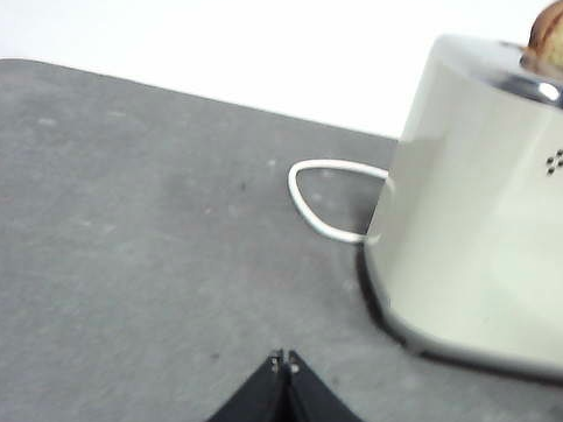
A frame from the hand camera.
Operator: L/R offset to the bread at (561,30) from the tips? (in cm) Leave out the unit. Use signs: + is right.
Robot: +17.5
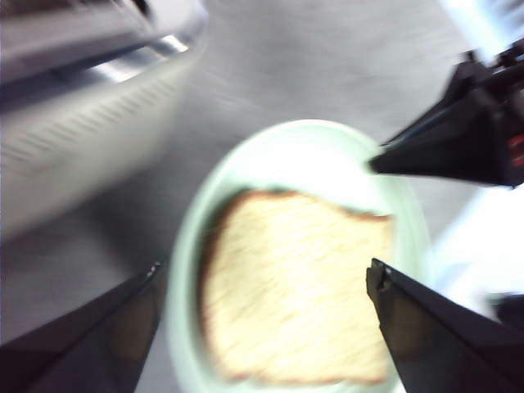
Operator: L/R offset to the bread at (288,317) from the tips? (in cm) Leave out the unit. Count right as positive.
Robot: +1.2
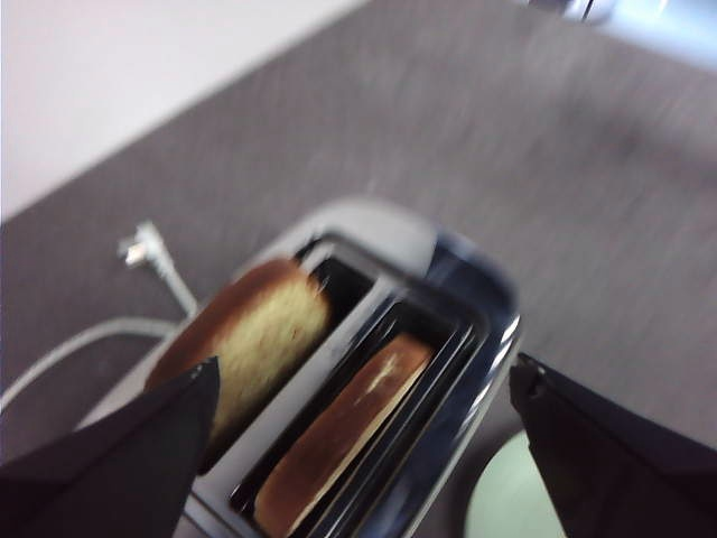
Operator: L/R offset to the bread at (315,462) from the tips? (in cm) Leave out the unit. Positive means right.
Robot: -2.2
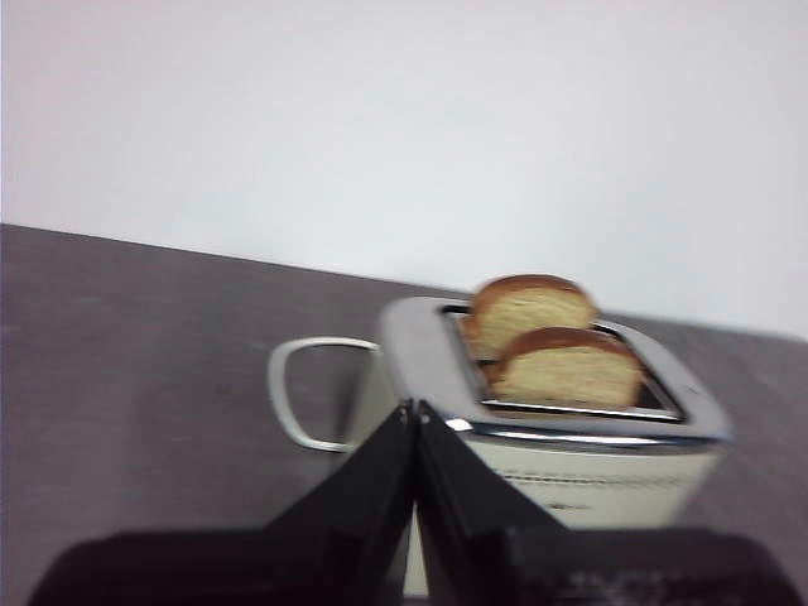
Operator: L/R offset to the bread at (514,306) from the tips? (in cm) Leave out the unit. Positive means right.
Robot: +7.4
